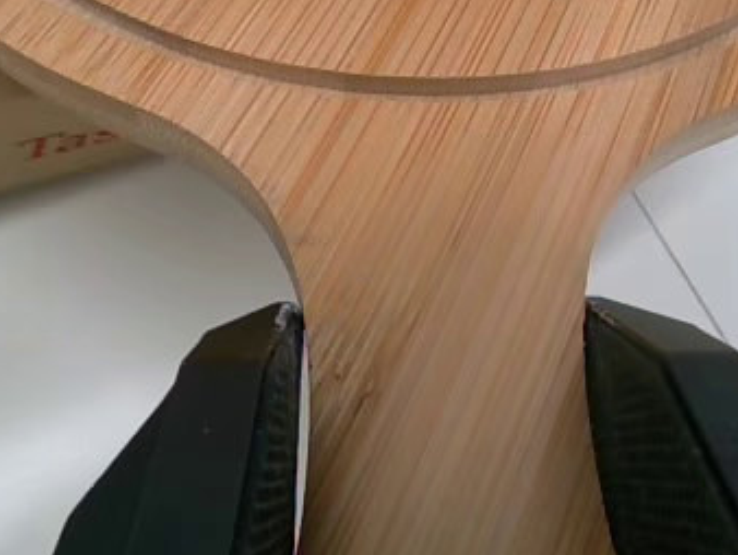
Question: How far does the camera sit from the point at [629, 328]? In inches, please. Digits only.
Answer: 3.4

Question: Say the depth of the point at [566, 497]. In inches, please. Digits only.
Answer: 3.5

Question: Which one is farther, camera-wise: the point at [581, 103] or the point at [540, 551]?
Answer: point at [581, 103]

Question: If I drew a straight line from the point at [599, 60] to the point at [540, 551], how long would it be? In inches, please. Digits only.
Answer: 2.5

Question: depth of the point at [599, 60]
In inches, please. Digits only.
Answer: 4.4

